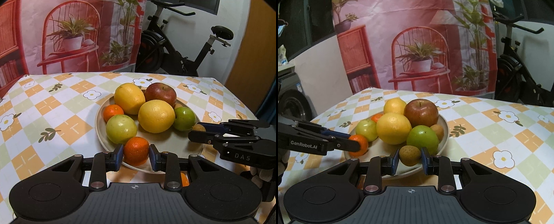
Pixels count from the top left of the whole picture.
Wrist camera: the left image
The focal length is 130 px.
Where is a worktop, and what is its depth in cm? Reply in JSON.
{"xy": [52, 107], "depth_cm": 24.9}
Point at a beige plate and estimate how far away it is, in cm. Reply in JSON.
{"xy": [99, 121], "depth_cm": 21.2}
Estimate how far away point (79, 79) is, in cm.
35.0
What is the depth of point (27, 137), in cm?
18.0
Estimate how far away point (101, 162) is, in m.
0.087
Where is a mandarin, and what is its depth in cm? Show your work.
Pixel: (136, 152)
Edges: (135, 166), (137, 136)
Size in pixels = sqrt((137 - 135)**2 + (166 - 136)**2) = 30 px
True size ~ 3.6 cm
Distance from the camera = focal length * true size / size in pixels = 130 * 3.6 / 30 = 15.6 cm
